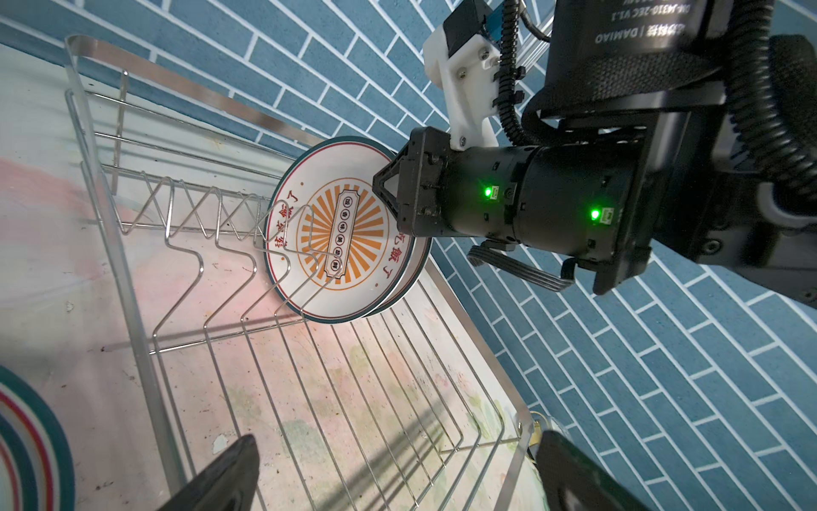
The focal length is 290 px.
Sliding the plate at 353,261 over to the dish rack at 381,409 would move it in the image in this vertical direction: down.
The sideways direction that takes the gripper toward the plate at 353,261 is left.
